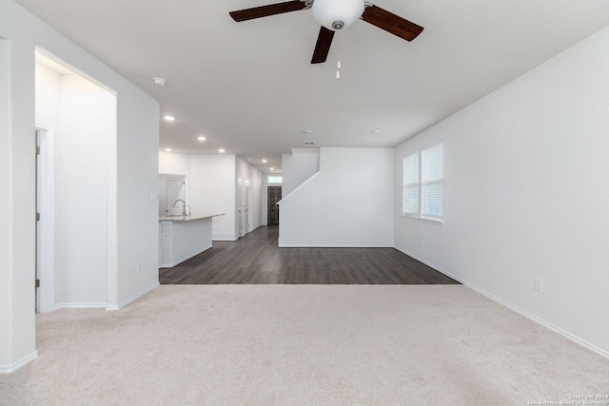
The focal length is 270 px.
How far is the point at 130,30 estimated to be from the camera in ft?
7.22

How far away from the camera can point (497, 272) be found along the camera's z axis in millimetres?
3289

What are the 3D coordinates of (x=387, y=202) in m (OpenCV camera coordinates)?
(2.13, -0.02, 6.95)

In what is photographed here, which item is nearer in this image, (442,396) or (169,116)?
(442,396)

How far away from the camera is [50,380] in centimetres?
180

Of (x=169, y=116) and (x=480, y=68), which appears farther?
(x=169, y=116)

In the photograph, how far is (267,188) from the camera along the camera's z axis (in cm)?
1309

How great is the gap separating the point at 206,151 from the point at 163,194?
75.6 inches

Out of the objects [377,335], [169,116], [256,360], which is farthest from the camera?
[169,116]

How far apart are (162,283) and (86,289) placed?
38.3 inches

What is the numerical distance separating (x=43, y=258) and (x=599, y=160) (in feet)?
17.4

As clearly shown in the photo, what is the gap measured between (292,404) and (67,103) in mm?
3741

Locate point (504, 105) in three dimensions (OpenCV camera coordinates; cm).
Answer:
(234, -114, 316)

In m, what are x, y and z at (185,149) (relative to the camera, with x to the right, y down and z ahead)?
(-3.25, -1.45, 7.38)

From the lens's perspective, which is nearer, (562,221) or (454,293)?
(562,221)

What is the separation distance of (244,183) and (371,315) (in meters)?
7.31

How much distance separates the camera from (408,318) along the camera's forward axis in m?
2.81

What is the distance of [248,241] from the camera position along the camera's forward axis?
7.91 m

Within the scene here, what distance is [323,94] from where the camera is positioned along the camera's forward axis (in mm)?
3463

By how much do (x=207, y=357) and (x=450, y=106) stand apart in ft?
13.8

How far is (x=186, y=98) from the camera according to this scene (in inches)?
142

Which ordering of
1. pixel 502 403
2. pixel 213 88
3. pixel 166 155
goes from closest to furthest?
pixel 502 403 < pixel 213 88 < pixel 166 155

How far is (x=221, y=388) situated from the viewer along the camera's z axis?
175cm
